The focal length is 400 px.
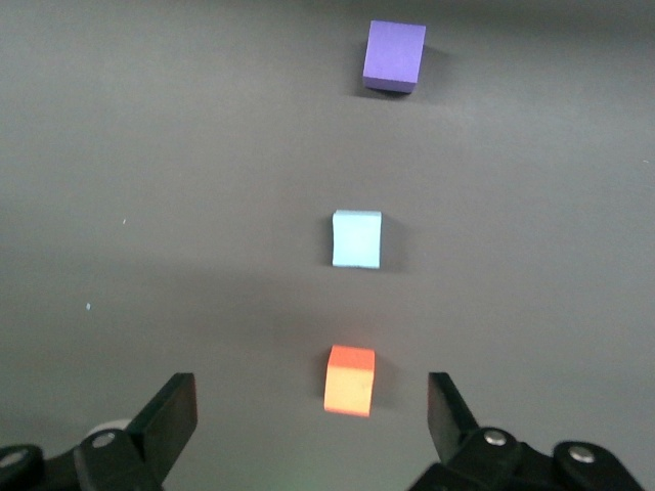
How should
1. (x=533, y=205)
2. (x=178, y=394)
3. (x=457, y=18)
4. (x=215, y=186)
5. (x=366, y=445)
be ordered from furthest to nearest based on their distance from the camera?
(x=366, y=445) → (x=215, y=186) → (x=533, y=205) → (x=457, y=18) → (x=178, y=394)

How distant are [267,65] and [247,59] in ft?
0.094

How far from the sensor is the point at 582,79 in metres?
0.474

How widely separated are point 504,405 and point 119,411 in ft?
1.980

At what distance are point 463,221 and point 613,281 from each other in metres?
0.212

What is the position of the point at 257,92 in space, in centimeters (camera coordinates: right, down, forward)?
(-9.6, -20.4, 52.0)

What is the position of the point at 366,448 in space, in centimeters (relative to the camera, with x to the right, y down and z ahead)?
(5.7, 31.1, 60.7)

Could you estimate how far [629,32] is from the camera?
0.459m

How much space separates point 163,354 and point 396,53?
53.9 centimetres

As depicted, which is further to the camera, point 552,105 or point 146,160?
point 146,160

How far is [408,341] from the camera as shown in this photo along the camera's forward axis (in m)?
0.564

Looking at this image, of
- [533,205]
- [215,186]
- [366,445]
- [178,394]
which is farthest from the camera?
[366,445]

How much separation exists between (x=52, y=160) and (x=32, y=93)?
94 mm

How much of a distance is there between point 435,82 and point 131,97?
40.8 cm

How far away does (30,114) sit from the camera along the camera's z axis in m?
0.562

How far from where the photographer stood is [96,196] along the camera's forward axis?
0.575m

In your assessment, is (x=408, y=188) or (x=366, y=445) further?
(x=366, y=445)

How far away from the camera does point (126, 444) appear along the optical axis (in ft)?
0.345

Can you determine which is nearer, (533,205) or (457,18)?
(457,18)

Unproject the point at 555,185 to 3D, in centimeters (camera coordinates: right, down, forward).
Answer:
(28.6, -7.8, 50.0)

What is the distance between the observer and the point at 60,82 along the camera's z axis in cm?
54.8

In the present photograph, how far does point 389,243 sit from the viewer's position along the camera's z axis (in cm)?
54.0

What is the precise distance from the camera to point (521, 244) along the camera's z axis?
519 mm
